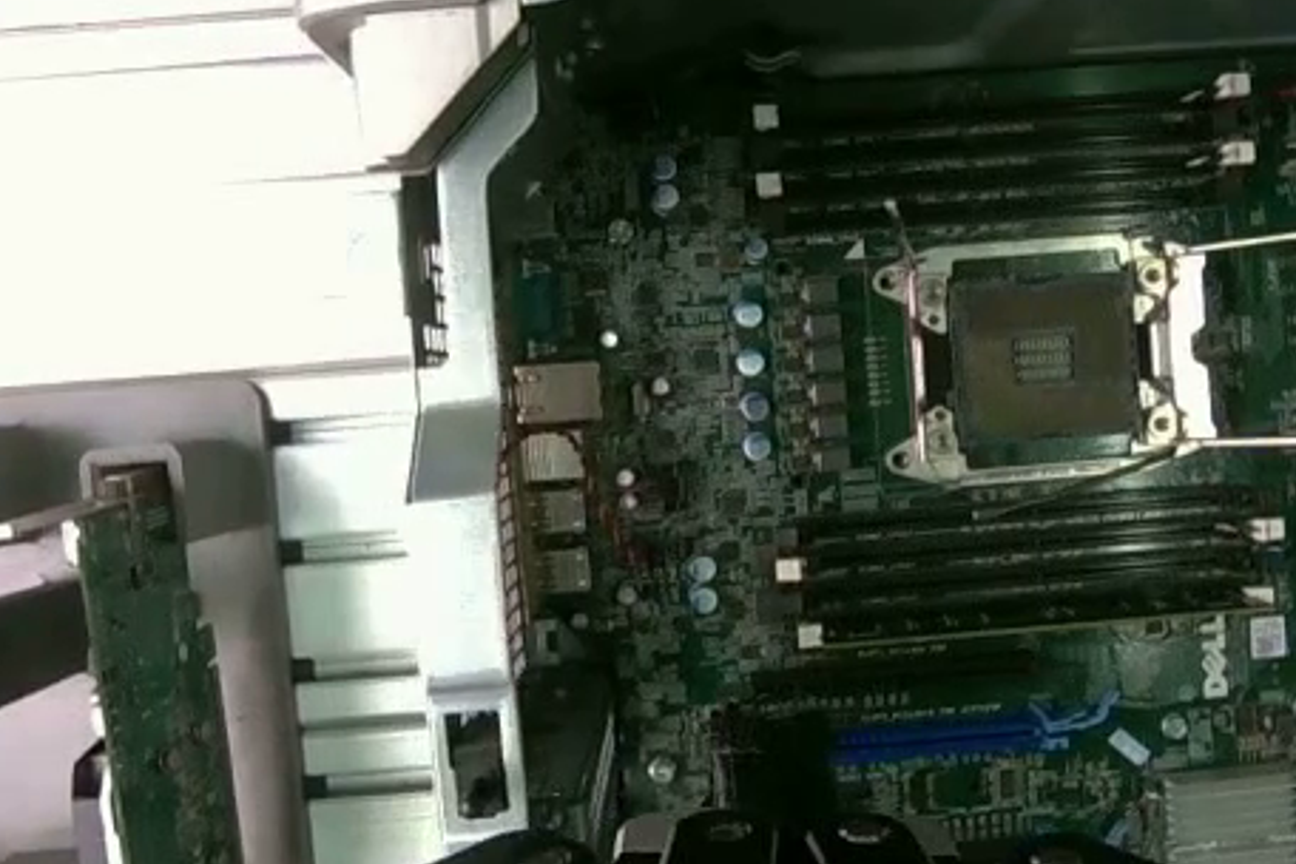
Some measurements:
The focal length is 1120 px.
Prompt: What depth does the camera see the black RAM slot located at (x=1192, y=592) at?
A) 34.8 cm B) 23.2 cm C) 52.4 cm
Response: A)

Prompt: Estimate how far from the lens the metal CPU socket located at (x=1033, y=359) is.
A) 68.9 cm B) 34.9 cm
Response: B)

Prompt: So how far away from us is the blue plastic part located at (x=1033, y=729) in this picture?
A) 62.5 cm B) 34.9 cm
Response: B)

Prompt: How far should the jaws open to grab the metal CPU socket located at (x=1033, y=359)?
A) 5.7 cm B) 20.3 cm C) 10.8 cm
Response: A)

